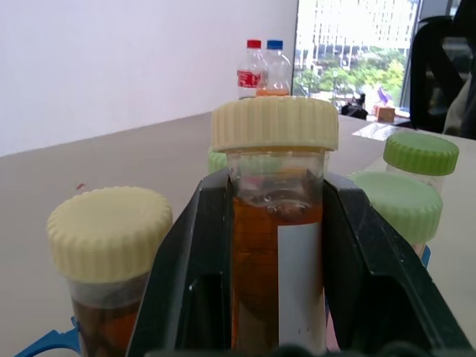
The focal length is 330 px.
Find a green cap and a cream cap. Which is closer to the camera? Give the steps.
Green cap: at (421, 153), depth ≈ 15.6 cm
Cream cap: at (107, 232), depth ≈ 8.6 cm
Depths: 8.6 < 15.6
Answer: cream cap
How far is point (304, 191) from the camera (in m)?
0.08
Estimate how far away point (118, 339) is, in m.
0.10
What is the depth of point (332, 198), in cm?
8.2
